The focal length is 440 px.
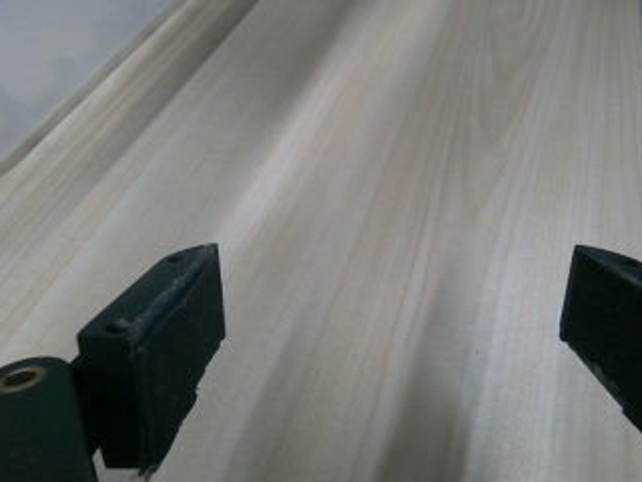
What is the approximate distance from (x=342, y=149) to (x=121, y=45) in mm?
104

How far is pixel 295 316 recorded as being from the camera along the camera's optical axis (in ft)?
0.452

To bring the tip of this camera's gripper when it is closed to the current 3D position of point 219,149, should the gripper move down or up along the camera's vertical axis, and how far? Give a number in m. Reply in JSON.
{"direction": "up", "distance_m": 0.043}

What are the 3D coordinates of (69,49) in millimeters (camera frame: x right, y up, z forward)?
(-89, 68, 162)

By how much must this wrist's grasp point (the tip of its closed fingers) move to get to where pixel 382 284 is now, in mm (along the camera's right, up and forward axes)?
(2, -7, 32)

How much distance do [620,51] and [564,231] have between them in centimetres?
13.1

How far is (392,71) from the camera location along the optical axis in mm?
199

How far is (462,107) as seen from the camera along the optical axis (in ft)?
0.618

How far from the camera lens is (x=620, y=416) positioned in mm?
123

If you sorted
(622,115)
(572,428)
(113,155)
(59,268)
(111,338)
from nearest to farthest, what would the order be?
1. (111,338)
2. (572,428)
3. (59,268)
4. (113,155)
5. (622,115)

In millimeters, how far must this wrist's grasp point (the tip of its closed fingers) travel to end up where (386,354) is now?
34

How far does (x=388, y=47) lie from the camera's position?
0.208m

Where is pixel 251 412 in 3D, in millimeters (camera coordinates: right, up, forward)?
(-19, -48, 123)

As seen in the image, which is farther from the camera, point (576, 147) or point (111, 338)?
point (576, 147)

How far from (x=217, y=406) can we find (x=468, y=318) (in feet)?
0.265

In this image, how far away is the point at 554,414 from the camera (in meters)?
0.123

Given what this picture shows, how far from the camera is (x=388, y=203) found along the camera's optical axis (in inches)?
6.32

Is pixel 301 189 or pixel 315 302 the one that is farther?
pixel 301 189

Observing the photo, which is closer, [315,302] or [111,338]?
[111,338]

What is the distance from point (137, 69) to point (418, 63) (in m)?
0.125

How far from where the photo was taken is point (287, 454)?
118mm

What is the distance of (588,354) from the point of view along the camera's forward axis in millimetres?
85

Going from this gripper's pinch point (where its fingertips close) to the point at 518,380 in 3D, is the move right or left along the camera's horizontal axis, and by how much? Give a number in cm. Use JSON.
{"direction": "right", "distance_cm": 4.2}

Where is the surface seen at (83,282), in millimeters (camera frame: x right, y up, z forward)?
(-74, -13, 142)

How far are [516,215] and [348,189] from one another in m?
0.065

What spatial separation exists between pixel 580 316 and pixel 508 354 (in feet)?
0.164

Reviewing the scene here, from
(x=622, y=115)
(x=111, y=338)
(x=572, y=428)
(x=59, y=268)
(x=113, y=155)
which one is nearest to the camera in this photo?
(x=111, y=338)
